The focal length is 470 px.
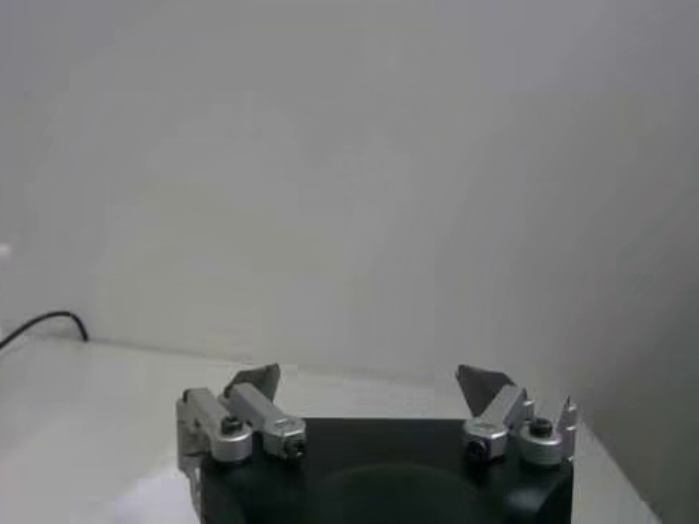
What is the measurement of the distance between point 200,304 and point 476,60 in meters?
0.45

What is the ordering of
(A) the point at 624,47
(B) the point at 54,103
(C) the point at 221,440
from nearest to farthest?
(C) the point at 221,440 < (A) the point at 624,47 < (B) the point at 54,103

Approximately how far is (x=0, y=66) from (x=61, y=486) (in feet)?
1.71

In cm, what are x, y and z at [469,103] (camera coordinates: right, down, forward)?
(13.7, -18.2, 53.5)

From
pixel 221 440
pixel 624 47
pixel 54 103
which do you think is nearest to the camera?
pixel 221 440

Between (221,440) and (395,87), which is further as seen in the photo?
(395,87)

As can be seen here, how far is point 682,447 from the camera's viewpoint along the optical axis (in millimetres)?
602

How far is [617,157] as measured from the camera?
1.749 ft

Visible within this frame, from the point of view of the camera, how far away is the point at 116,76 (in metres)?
0.57

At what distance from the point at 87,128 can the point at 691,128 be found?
718mm

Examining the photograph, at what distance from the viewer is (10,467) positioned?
0.39m

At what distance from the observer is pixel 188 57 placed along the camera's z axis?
0.56m

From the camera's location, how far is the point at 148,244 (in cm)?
60.9

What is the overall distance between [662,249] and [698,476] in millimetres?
314

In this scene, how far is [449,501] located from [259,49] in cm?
54.2

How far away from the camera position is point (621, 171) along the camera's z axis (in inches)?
21.10

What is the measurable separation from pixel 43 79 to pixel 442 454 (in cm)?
66.7

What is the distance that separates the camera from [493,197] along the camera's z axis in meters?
0.56

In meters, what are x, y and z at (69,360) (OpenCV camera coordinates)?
(-0.357, 0.126, 0.587)

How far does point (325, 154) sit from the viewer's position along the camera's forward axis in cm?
56.1

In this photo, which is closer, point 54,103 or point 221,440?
point 221,440

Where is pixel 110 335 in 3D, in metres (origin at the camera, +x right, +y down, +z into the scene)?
(-0.333, 0.102, 0.644)

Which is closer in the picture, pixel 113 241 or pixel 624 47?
pixel 624 47
